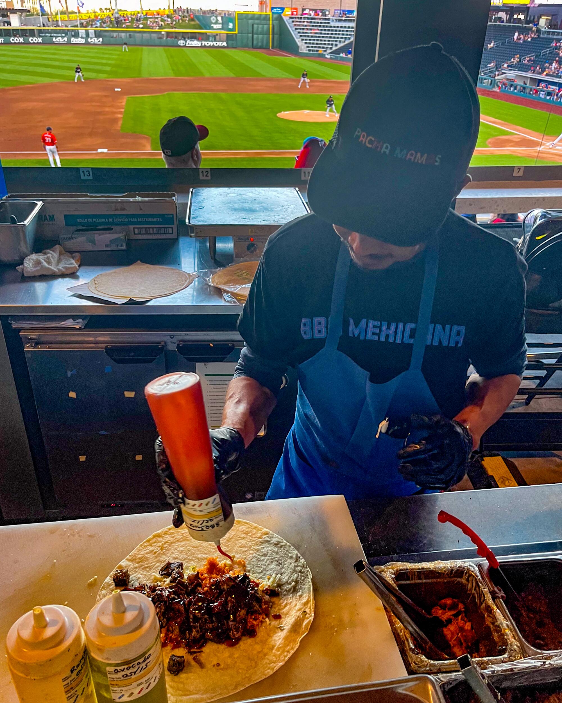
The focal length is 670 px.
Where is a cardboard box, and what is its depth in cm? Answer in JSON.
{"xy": [107, 214], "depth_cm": 215.6}
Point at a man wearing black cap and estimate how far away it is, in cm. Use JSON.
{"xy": [383, 301], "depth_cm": 115.2}
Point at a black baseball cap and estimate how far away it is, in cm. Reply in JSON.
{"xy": [399, 148], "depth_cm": 91.8}
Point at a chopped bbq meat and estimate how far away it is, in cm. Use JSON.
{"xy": [207, 605], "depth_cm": 90.2}
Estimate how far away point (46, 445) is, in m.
2.017
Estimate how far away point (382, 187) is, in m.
0.929
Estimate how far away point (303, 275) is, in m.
1.179
